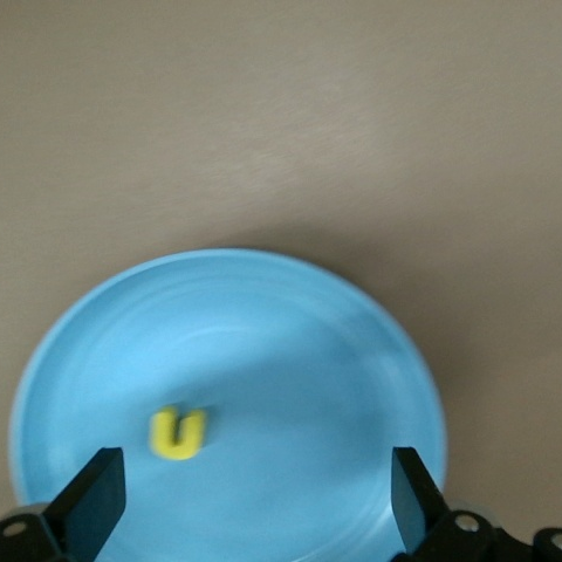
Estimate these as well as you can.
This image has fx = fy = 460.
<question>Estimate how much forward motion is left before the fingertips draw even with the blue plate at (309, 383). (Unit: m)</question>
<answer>0.055 m.</answer>
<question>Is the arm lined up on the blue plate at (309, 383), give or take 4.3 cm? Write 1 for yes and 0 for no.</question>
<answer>1</answer>
